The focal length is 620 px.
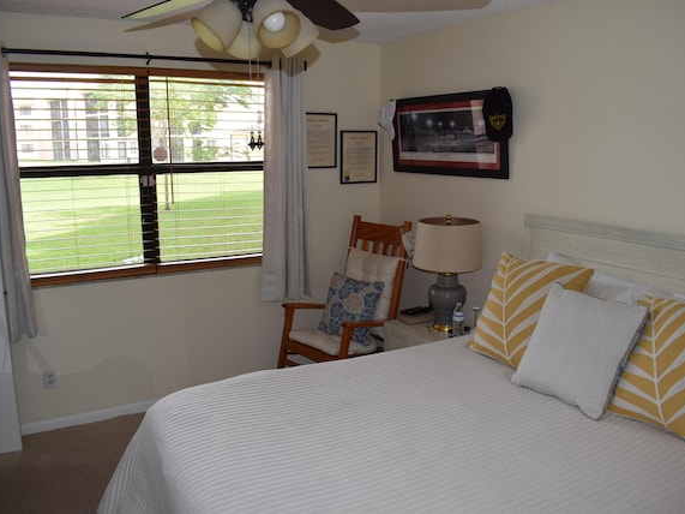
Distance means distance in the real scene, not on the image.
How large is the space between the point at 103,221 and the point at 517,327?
247cm

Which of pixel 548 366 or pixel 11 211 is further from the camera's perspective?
pixel 11 211

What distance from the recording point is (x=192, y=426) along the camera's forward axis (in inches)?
86.7

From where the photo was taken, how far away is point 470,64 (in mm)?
3644

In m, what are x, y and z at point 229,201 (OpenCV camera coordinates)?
(-0.74, -0.37, 4.10)

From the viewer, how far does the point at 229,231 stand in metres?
4.13

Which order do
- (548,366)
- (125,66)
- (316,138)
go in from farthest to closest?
1. (316,138)
2. (125,66)
3. (548,366)

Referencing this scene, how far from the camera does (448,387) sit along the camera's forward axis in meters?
2.54

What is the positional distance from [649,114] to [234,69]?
244 centimetres

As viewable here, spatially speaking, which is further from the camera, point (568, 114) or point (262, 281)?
point (262, 281)

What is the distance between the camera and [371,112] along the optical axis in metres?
4.47

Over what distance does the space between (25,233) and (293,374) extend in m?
1.91

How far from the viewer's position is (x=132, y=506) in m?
2.28

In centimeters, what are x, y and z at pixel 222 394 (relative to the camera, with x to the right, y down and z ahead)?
(-47, 54, 246)

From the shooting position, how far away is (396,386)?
2553 millimetres

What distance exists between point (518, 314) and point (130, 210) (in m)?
2.38

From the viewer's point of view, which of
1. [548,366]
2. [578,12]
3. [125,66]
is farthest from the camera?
[125,66]

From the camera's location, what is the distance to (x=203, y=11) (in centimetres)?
179

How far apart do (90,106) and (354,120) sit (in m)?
1.75

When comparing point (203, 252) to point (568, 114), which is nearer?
point (568, 114)

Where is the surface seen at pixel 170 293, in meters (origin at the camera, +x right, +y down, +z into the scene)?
(-1.09, 0.23, 3.96)

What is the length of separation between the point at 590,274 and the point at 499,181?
3.08 feet

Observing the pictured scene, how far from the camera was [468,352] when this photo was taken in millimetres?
2938
